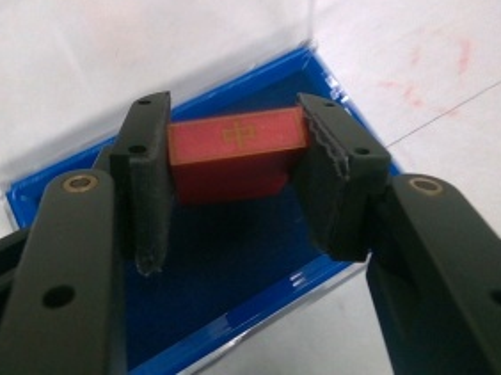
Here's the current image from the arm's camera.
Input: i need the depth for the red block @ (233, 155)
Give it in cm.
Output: 9.5 cm
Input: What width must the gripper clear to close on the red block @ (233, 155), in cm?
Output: 3.3 cm
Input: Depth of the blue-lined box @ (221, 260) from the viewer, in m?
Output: 0.135 m
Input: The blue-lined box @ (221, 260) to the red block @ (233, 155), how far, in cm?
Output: 5.3 cm
